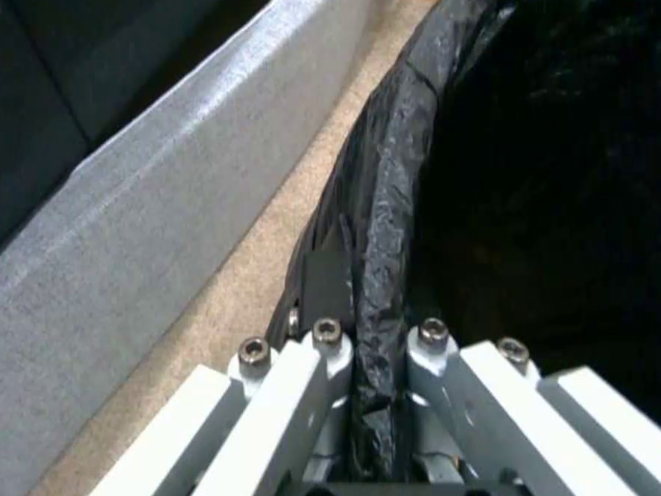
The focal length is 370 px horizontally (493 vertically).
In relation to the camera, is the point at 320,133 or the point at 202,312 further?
the point at 320,133

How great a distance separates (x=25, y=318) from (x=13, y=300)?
18mm

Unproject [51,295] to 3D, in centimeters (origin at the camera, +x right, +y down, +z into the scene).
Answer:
(-23.1, 3.0, 29.4)

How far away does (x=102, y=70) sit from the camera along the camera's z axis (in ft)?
0.96

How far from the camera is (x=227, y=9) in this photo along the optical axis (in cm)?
39.4

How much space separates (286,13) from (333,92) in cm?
16.6

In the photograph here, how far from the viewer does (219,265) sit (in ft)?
1.53

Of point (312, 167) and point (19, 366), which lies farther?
point (312, 167)

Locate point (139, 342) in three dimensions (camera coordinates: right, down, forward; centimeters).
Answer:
(-21.2, 7.9, 39.7)

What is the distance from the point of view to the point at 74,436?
0.38 meters

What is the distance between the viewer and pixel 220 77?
0.37 m

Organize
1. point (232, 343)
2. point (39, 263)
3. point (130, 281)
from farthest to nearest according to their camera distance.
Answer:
point (232, 343), point (130, 281), point (39, 263)

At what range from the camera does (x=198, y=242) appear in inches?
16.36

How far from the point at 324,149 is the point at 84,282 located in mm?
361

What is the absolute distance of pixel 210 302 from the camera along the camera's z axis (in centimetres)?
45.2

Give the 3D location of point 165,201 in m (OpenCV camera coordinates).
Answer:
(-0.162, -0.035, 0.353)

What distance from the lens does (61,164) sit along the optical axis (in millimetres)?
290

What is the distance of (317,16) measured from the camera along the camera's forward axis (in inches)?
18.16

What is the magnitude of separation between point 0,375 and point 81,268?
8.5 cm

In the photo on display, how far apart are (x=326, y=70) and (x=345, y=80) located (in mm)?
108

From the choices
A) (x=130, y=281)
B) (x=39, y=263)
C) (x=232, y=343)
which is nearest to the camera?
(x=39, y=263)

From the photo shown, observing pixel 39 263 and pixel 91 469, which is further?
pixel 91 469

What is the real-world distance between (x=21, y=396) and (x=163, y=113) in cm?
22.4
